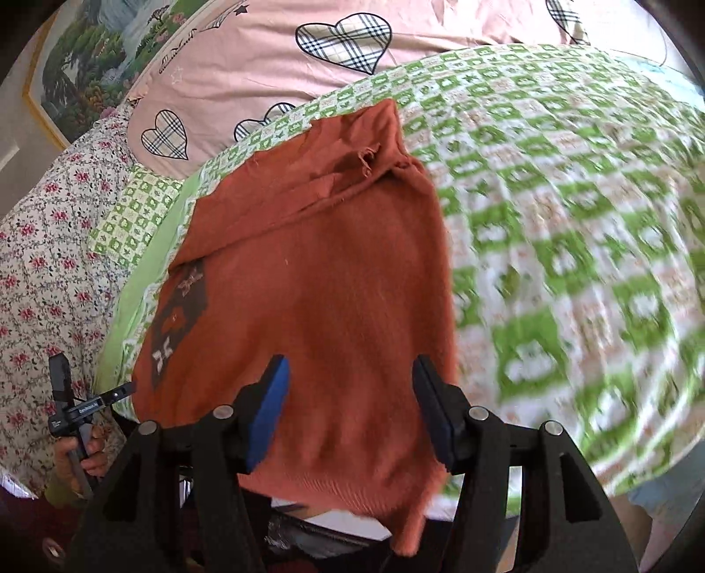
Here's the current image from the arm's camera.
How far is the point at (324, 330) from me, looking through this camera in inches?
Approximately 7.9 inches.

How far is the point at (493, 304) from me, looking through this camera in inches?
Approximately 5.6 inches.

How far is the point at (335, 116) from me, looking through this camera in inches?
Approximately 16.6 inches.

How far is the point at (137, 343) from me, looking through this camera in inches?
Approximately 15.4 inches.

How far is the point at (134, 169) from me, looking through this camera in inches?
Approximately 25.7 inches.

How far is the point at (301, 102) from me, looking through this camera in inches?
Approximately 21.1 inches.

